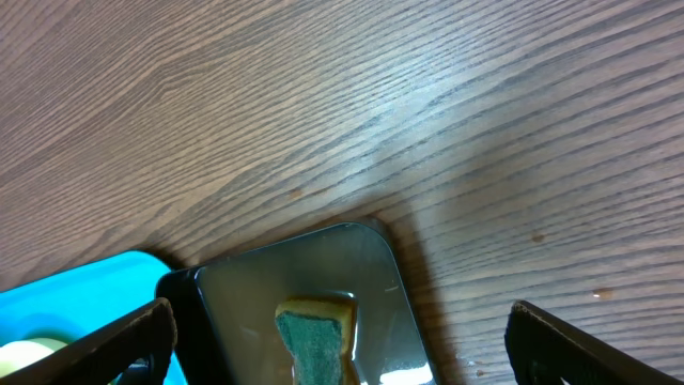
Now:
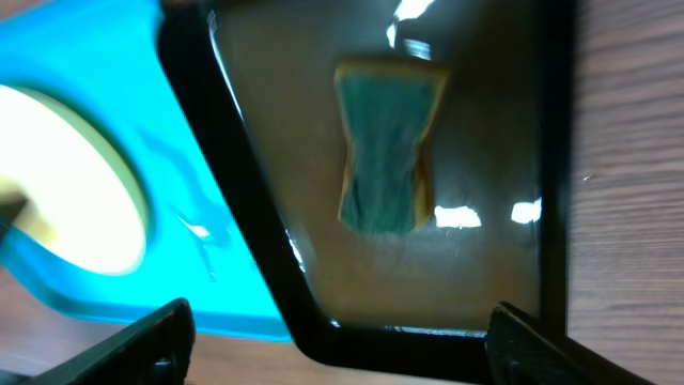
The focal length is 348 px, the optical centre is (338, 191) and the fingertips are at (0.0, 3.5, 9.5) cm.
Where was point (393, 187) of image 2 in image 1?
out of view
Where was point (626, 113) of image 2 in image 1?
[484, 326]
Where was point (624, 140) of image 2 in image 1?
[491, 345]
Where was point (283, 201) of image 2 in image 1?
out of view
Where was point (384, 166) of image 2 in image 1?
[315, 378]
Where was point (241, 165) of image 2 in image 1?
[215, 377]
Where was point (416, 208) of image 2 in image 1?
out of view
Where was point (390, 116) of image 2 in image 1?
[313, 343]
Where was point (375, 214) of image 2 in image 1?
out of view
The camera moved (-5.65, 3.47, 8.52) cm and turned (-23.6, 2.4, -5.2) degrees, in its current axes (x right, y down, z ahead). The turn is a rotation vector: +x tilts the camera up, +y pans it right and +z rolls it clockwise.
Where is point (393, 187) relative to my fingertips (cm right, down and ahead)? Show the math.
Match in image 1: out of view, so can't triangulate
Depth by eye ≈ 20.5 cm
Right of the camera = (x − centre x) × depth ÷ focal length = (393 − 338) × 20.5 ÷ 348 = 3.2 cm
Down from the camera = (y − centre y) × depth ÷ focal length = (187 − 191) × 20.5 ÷ 348 = -0.2 cm
Offset = (right, down, depth) − fingertips = (3.2, -0.2, 20.5) − (0.0, 3.5, 9.5) = (3.2, -3.7, 11.0) cm
Between the fingers? no
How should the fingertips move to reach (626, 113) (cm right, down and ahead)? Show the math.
Match in image 1: (484, 326)
Lens distortion: small
With the camera's turn undone = (484, 326) rotated by (23.6, -2.4, 5.2) degrees = (452, 186)
Shift in x = 452 − 626 = -174 px
Pixels from centre = 452 − 338 = 114 px
Depth = (focal length × move right − pixels from centre × move ahead) ÷ shift = (348 × (-5.65) − 114 × 8.52) ÷ (-174) = (-1966.2 − 971.28) ÷ (-174) = -2937.48 ÷ (-174) = 16.9 cm
Right of the camera ≈ 14.2 cm
Down from the camera ≈ -3.8 cm
Offset = (right, down, depth) − fingertips = (14.2, -3.8, 16.9) − (0.0, 3.5, 9.5) = (14.2, -7.3, 7.4) cm
Between the fingers? no
